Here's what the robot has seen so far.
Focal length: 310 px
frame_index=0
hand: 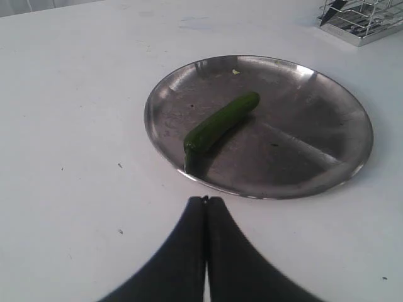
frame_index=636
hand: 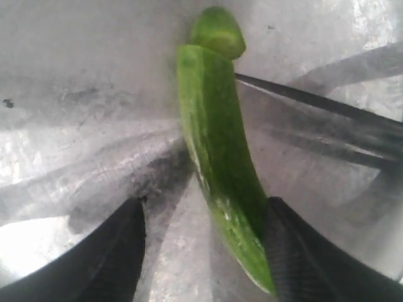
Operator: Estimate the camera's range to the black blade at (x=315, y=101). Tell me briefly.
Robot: Close to 0.155 m.
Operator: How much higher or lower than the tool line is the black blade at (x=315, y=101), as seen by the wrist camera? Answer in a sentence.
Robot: The black blade at (x=315, y=101) is 0.034 m up.
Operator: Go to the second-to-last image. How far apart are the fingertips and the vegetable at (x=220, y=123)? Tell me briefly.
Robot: 0.201 m away.
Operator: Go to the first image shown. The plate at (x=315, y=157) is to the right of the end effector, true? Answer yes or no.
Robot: Yes.
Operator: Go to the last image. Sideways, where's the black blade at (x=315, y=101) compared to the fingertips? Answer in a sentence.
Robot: It's 0.056 m to the right.
